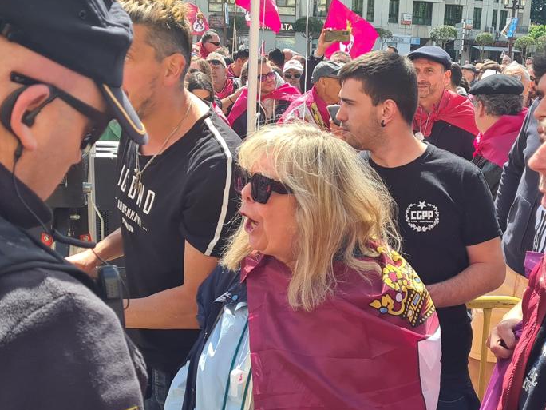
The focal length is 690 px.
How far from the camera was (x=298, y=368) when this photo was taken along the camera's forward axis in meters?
2.07

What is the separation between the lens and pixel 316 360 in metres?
2.10

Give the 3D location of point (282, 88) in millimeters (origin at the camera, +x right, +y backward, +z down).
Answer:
(123, -10381, -1713)

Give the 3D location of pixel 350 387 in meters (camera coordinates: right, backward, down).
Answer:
(0.23, -2.10, 0.56)

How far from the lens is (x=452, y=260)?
2983mm

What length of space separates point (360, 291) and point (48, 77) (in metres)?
1.36

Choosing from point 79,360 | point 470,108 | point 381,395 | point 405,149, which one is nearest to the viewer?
point 79,360

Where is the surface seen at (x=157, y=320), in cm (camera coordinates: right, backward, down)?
(-43, -252, 43)

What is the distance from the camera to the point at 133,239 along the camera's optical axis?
2753 mm

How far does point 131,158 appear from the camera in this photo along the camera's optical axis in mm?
2871

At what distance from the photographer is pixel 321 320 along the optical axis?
2131 millimetres

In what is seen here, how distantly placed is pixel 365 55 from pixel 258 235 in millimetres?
1527

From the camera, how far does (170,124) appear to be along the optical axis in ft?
8.75

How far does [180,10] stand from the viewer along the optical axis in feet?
8.96

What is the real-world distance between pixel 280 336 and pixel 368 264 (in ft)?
1.24

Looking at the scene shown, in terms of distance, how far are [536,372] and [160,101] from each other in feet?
5.39

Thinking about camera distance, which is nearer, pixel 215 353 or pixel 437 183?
pixel 215 353

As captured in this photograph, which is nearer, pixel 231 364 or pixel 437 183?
pixel 231 364

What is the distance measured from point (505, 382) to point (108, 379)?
3.89 feet

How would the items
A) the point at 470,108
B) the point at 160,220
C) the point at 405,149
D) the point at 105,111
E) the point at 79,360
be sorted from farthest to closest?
the point at 470,108
the point at 405,149
the point at 160,220
the point at 105,111
the point at 79,360

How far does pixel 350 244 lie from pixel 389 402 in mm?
515

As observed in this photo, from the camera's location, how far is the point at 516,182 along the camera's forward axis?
4.38 metres

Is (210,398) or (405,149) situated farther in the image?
(405,149)
